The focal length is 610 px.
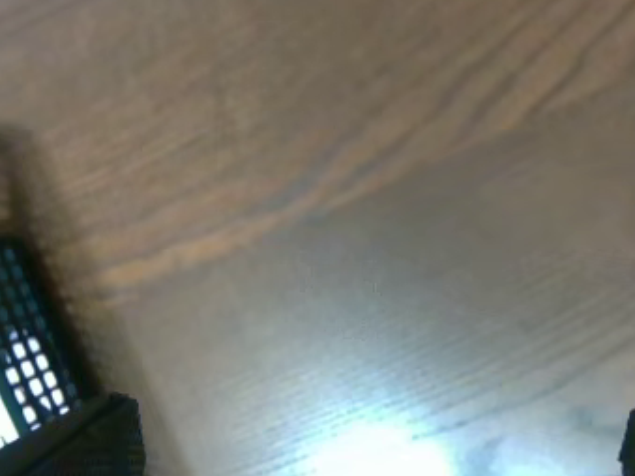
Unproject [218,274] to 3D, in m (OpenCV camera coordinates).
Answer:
(-0.065, 0.024, 0.416)

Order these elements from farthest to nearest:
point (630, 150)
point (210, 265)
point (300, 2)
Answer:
point (210, 265) → point (300, 2) → point (630, 150)

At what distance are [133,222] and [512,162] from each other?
254mm

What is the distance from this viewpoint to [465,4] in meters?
0.366

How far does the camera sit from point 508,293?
37.7cm

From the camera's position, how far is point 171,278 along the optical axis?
0.423 m

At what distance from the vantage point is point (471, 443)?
1.283ft

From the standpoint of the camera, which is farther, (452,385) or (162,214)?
(162,214)

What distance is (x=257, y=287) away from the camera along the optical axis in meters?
0.411

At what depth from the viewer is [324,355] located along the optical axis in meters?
0.406

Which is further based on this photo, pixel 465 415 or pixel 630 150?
pixel 465 415

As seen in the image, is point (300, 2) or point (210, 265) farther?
point (210, 265)

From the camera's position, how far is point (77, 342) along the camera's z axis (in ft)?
1.451

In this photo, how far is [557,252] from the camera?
0.368 m

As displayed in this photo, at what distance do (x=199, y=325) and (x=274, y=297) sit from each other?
5.6 centimetres

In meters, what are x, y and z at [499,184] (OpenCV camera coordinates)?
(0.114, -0.034, 0.372)

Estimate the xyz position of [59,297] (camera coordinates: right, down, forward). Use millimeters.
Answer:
(-178, 41, 442)

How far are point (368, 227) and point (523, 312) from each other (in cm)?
11.2

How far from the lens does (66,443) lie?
8.2 centimetres

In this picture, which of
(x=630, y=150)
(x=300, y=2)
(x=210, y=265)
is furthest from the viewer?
(x=210, y=265)

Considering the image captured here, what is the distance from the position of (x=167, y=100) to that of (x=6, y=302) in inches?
6.37

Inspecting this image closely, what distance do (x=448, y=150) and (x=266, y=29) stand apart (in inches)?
5.55

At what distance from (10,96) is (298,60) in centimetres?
20.4
